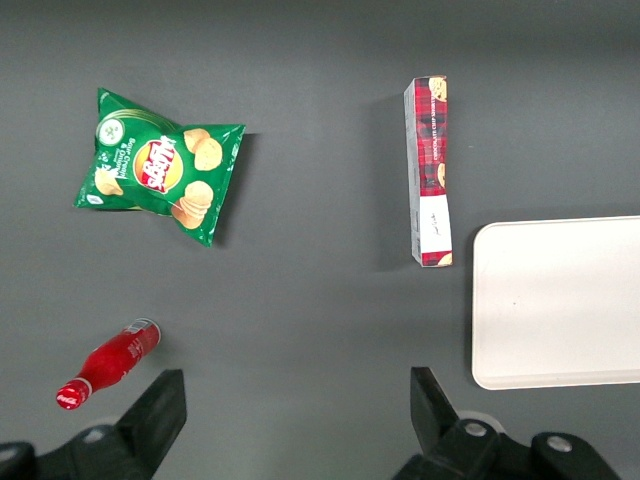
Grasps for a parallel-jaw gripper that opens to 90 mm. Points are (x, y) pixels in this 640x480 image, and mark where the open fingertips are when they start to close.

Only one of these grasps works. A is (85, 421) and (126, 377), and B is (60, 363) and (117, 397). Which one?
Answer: B

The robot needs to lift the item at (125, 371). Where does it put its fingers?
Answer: [[77, 363], [107, 394]]

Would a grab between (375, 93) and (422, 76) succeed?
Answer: No

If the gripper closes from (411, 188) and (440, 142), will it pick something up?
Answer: No

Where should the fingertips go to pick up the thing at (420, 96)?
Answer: [[406, 177], [446, 174]]

